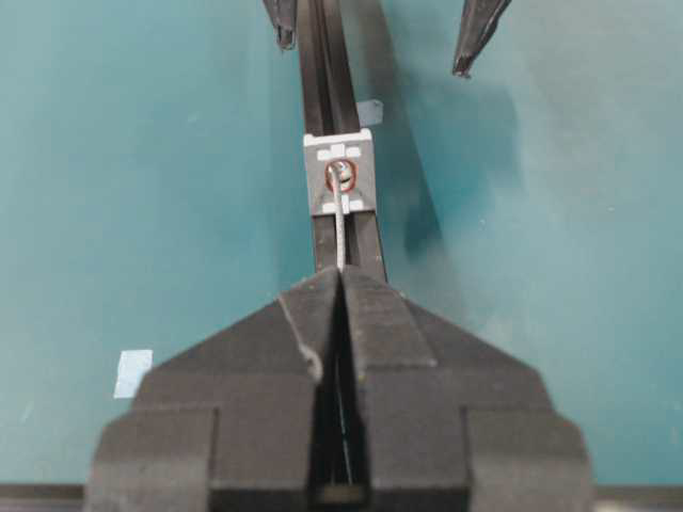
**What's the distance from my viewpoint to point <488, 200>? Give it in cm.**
26.9

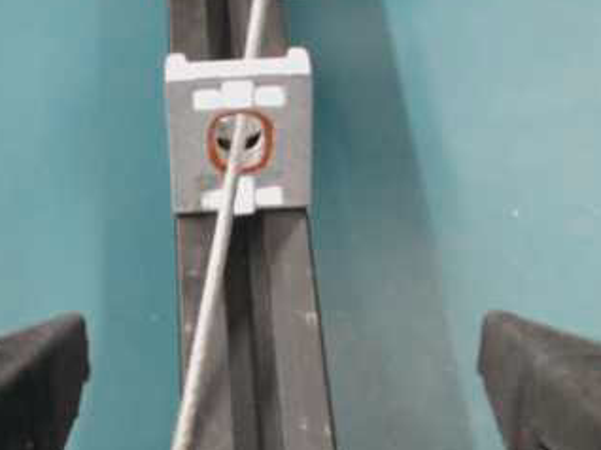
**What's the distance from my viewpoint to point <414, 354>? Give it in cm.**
21.1

